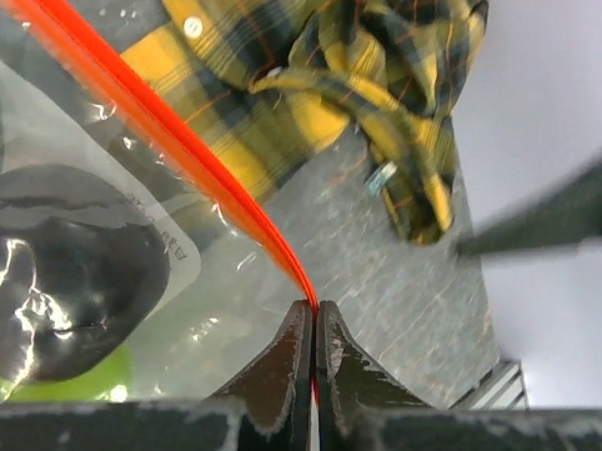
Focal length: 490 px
The camera sees point 541,295 at a depth of 60 centimetres.
The distance from point 575,130 to point 377,267 is 29 centimetres.
Checking point 331,240 against point 493,168, the one with less depth is point 331,240.
Point 339,302 lies at roughly 43 centimetres from the camera.
Point 575,130 is at a depth of 54 centimetres.
The camera is separated from point 451,367 by 54 centimetres.
